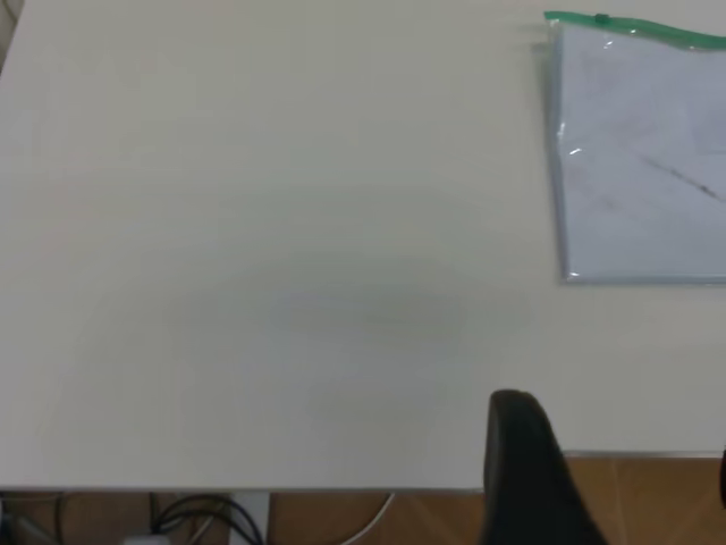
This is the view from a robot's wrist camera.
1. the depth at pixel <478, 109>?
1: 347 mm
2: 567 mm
2
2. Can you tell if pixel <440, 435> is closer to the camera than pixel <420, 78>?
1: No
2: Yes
2
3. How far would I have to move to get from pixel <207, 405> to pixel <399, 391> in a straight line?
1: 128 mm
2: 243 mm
1
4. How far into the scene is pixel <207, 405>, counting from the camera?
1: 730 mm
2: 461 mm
2
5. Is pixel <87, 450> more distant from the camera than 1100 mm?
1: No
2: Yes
1
